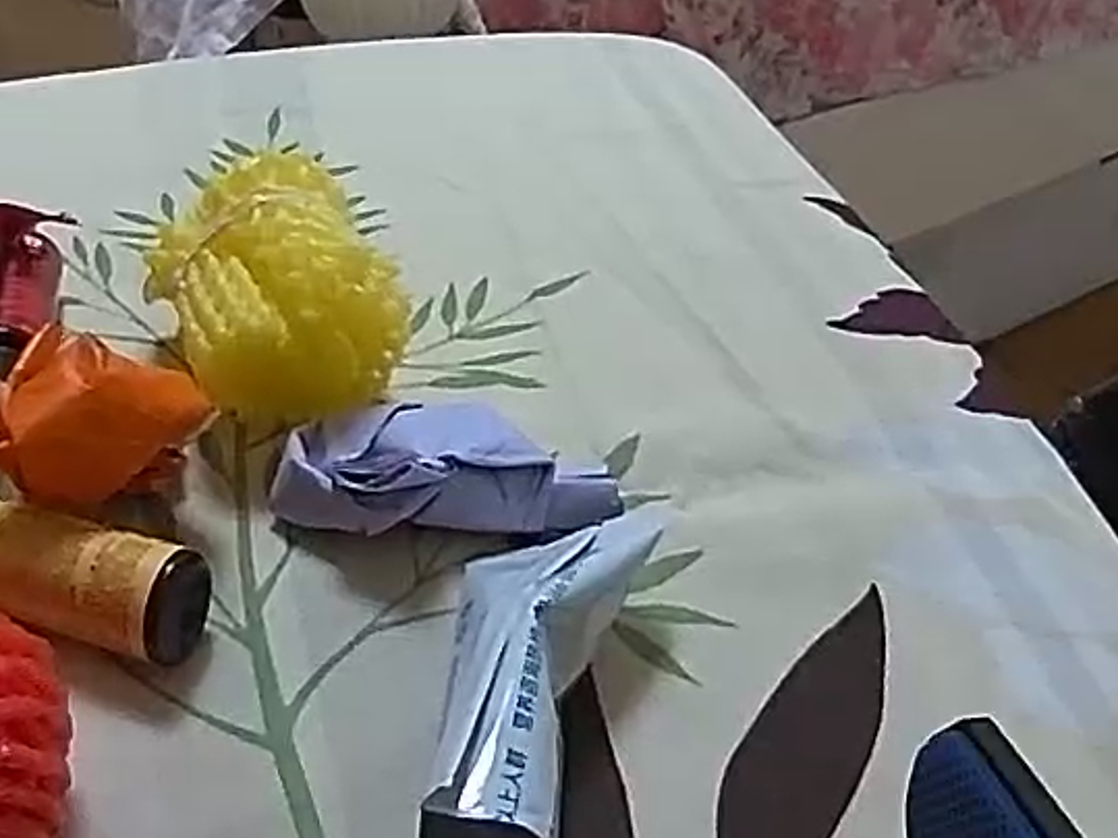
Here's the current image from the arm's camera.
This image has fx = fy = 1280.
Prompt: Look at the orange wrapper: is the crumpled lilac tissue to its left or its right in the photo?
Response: Right.

Prompt: quick one: in the image, would the crumpled lilac tissue go down or up to get to the grey squeezed tube?
Response: Down.

Prompt: In the image, going from the orange wrapper to the grey squeezed tube, is the direction up or down?
Response: Down.

Prompt: With the gripper fingers opening to 1.5 centimetres, is the crumpled lilac tissue narrow enough to fit between them?
Response: Nope.

Prompt: Relative to the photo, should the amber bottle be pushed down or up so it arrives at the orange wrapper?
Response: Up.

Prompt: To end up at the amber bottle, should the grey squeezed tube be nudged left or right?
Response: Left.

